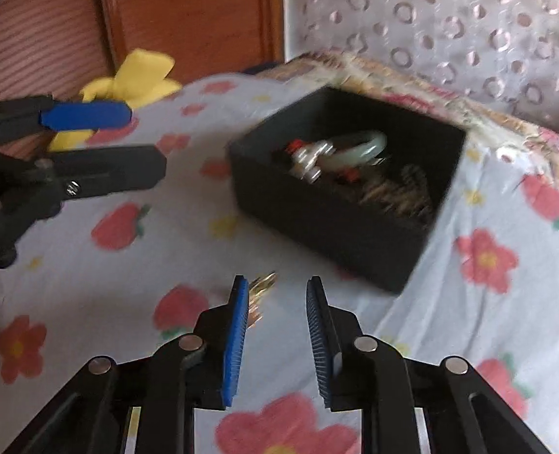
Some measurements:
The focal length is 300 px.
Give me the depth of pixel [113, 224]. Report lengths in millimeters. roughly 213 millimeters
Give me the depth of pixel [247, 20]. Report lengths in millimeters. roughly 1007 millimeters
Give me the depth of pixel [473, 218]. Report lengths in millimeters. roughly 201 millimeters
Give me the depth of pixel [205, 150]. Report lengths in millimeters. roughly 276 millimeters
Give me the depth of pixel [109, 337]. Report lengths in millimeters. roughly 149 millimeters
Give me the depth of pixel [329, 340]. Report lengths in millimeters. roughly 81 millimeters
